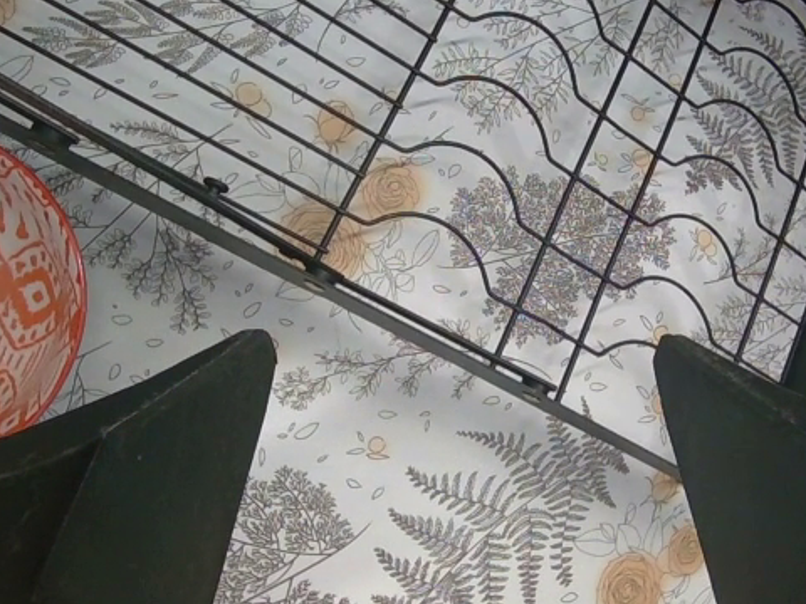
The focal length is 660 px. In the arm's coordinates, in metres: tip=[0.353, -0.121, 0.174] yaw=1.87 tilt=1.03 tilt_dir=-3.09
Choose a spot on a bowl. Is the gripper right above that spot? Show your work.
Bowl: pixel (14, 257)
Going straight down, the gripper lands at: (332, 341)
Offset right in the picture ≈ -0.118 m
Offset up in the picture ≈ 0.030 m
Picture right, in the arm's axes = (cos(yaw), sin(yaw)) = (cos(1.87), sin(1.87)) = (-0.295, 0.956)
Picture up, in the arm's axes = (-sin(yaw), cos(yaw)) = (-0.956, -0.295)
Move = offset right × picture right + offset up × picture up = -0.118 × (-0.295, 0.956) + 0.030 × (-0.956, -0.295) = (0.006, -0.122) m
Target = tip + move = (0.353, -0.121) + (0.006, -0.122) = (0.359, -0.243) m
Length of the move = √(0.006² + (-0.122)²) = 0.122 m
Lined up (within 0.02 m)? 0.122 ≥ 0.02, so no
